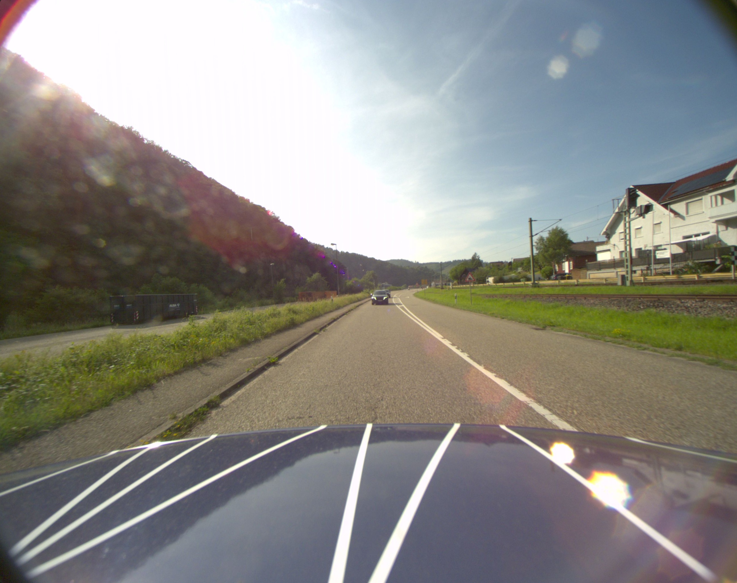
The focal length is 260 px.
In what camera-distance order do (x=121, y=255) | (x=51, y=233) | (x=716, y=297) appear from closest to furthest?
1. (x=716, y=297)
2. (x=51, y=233)
3. (x=121, y=255)

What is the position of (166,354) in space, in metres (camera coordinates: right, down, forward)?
(-4.73, 1.40, 6.01)

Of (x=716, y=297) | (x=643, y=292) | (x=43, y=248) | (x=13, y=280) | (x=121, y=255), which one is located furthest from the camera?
(x=121, y=255)

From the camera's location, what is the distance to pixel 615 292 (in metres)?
16.1

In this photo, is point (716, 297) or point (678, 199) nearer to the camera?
point (716, 297)

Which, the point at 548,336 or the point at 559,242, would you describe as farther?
the point at 559,242

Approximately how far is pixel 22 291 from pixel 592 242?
112672 millimetres

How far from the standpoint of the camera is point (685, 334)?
7.60 meters

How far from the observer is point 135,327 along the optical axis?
69.4ft

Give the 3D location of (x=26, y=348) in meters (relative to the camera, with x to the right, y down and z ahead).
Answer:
(-18.62, 2.89, 14.02)

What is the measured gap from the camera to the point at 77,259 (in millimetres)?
56597

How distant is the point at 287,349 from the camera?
7300 millimetres

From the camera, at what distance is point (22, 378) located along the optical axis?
390 centimetres

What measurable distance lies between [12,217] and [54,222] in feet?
25.9

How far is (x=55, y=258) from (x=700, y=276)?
325ft

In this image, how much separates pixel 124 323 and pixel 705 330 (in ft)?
114

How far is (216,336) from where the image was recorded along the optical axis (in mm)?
8016

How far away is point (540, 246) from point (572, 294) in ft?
146

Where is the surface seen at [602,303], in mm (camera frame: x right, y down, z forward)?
(11155, 413, 12400)

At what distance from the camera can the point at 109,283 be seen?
7205cm

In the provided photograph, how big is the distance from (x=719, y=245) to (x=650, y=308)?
2334cm

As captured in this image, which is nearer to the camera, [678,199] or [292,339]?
[292,339]

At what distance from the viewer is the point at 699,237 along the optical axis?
26.8 meters
